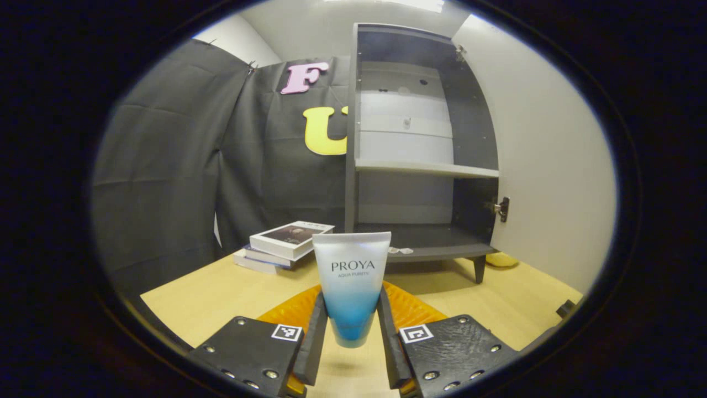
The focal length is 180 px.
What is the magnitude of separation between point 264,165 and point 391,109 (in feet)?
2.391

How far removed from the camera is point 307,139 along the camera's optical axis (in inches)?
33.41

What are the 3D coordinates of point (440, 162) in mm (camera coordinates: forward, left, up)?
(631, -356, 173)

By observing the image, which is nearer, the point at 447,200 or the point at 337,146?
the point at 447,200

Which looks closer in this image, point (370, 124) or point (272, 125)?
point (370, 124)

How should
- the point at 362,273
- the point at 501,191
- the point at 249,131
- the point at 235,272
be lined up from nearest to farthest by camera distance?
the point at 362,273
the point at 501,191
the point at 235,272
the point at 249,131

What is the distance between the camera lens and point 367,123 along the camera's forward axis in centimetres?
64.1

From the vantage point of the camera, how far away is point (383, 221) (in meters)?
0.651

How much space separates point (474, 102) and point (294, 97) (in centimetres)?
98.9

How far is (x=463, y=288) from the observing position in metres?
0.361

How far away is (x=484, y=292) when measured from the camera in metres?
0.315

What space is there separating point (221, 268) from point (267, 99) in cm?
111.0

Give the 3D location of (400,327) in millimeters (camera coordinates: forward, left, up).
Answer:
(66, -25, -76)

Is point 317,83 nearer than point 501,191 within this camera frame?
No

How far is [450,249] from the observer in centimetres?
36.9

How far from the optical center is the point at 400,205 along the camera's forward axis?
0.641 meters

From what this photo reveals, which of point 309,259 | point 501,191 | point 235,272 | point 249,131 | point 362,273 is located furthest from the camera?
point 249,131

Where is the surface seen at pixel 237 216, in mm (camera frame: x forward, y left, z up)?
(841, 664, -104)

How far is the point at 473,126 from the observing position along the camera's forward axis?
440 mm

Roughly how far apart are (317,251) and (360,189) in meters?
0.538

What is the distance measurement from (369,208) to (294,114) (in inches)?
30.04

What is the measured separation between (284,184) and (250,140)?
1.260ft

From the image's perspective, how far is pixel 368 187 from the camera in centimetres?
63.7
